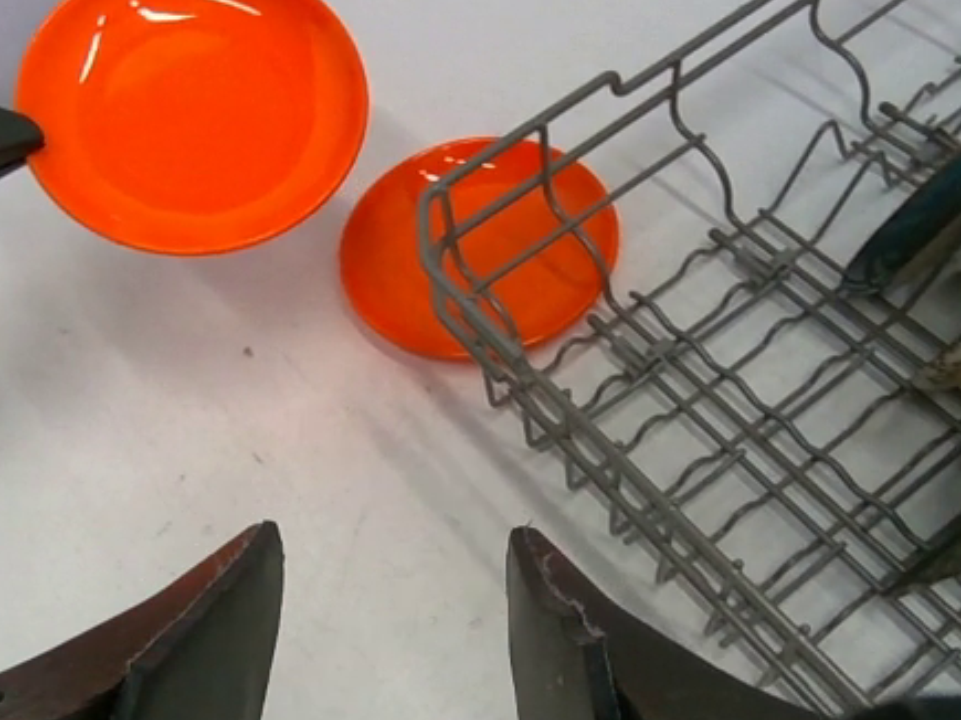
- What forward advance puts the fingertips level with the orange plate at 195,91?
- about 29.0cm
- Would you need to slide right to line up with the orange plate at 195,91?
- nope
